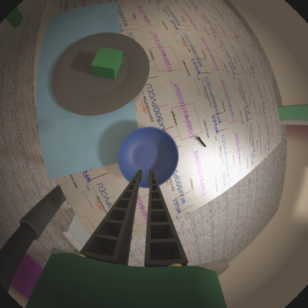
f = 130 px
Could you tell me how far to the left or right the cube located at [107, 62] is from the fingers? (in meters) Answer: Probably 0.087 m to the left.
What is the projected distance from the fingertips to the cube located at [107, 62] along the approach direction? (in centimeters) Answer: About 10.2 cm along the axis.
